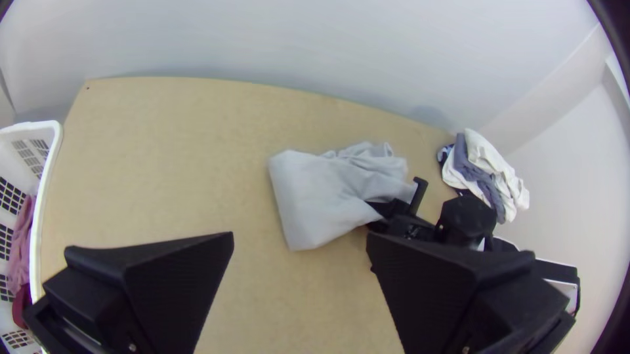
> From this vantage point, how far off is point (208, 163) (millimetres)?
345 millimetres from the camera.
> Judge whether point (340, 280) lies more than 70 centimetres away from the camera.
No.
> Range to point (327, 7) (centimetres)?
Somewhere near 32.2 centimetres.
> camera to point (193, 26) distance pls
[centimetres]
30.6 centimetres from the camera.
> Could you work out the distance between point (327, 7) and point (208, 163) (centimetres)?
Looks like 35.2 centimetres.
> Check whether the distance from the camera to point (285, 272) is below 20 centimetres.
No.
